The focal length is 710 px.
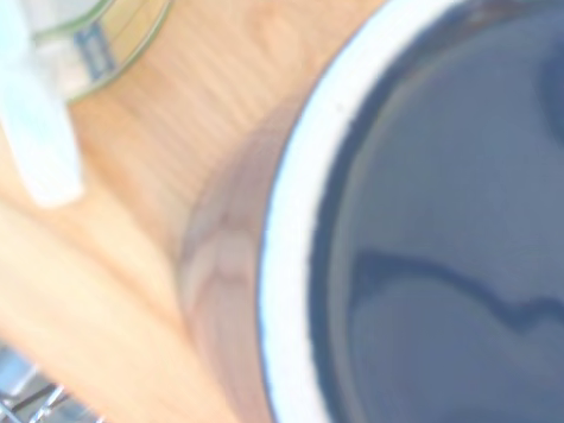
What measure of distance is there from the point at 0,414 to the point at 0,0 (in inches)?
14.12

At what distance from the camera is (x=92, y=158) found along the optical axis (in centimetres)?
17.6

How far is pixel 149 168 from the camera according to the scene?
0.178 metres

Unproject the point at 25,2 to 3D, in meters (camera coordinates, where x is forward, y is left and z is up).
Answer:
(0.139, 0.049, 0.040)

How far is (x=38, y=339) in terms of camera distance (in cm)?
16.9

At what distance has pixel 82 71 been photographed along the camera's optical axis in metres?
0.166

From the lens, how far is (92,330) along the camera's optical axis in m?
0.171

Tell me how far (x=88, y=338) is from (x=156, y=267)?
0.022 meters

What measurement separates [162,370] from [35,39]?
0.261 feet

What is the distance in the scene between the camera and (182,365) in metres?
0.172

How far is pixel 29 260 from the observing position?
0.561ft

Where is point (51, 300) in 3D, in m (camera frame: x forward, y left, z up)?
(0.171, 0.054, -0.021)

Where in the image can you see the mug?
(493,235)

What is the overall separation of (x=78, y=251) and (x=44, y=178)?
24 millimetres

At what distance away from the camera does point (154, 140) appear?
0.179 m
